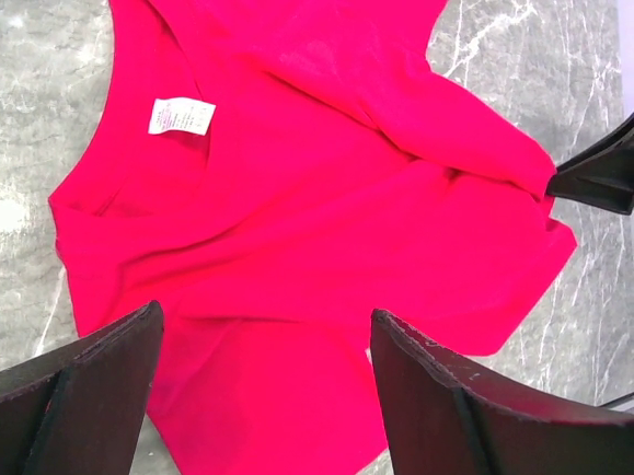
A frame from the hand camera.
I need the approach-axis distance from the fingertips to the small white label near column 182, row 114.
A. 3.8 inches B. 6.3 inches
B.
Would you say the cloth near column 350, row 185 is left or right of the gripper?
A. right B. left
A.
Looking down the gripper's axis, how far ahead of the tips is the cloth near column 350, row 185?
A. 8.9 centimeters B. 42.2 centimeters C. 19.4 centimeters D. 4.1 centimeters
C.
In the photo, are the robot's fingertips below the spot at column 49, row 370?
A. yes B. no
B.
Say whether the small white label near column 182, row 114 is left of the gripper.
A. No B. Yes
B.
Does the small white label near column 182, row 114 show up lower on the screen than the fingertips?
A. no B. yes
A.
